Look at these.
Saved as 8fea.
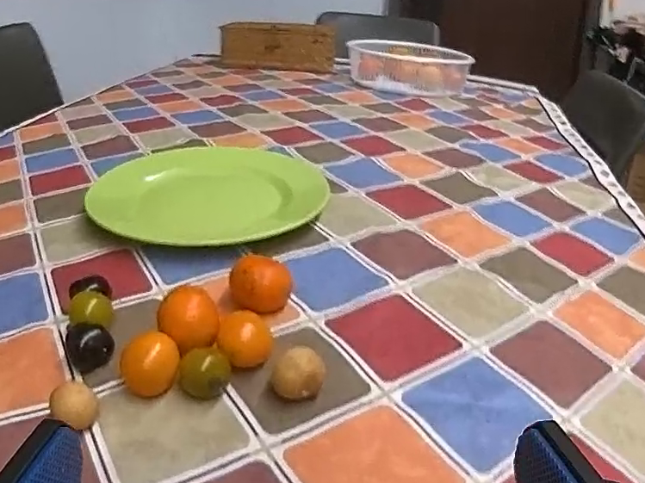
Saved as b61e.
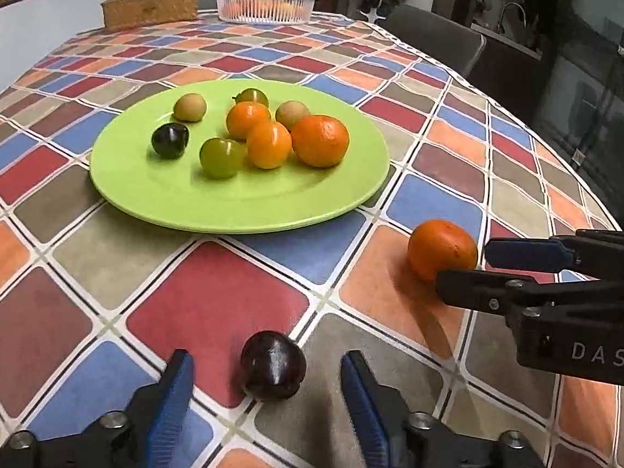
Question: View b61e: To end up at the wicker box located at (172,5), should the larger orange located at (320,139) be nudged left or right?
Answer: left

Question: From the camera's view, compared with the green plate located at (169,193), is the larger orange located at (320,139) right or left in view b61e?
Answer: right

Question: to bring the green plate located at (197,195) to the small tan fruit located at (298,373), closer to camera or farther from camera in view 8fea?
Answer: closer

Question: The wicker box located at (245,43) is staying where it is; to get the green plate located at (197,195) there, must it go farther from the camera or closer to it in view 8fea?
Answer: farther

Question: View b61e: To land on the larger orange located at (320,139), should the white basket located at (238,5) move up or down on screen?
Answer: down

